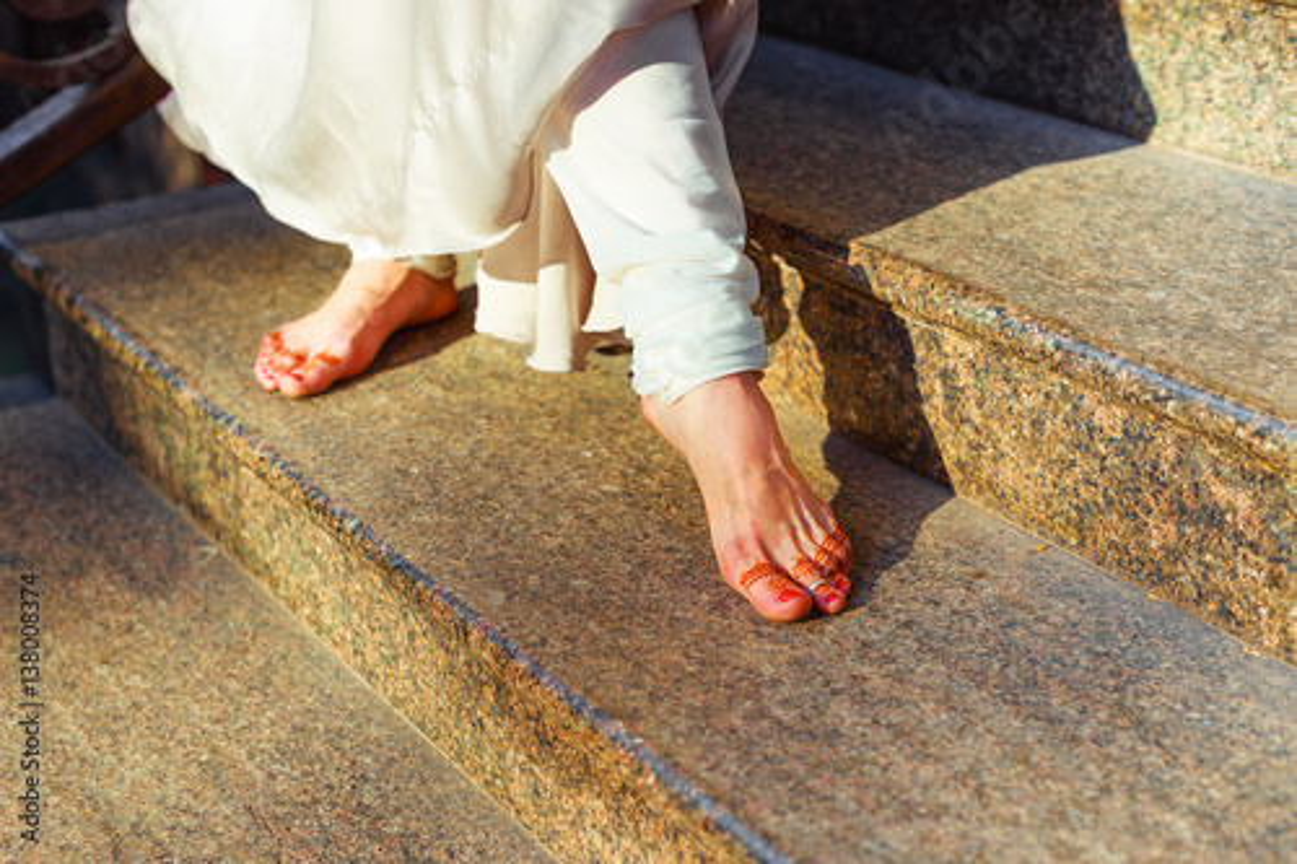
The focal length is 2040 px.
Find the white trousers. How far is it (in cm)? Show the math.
Location: (639, 219)
Opposite edges: (639, 390), (644, 27)
Span in the image = sqrt((644 - 639)**2 + (390 - 27)**2) = 363 px
True span ~ 29.0 cm
Depth = focal length * true span / span in the image = 2040 * 29.0 / 363 = 163.0 cm
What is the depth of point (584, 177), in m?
1.66
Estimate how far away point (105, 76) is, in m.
2.15
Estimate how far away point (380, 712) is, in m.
1.73
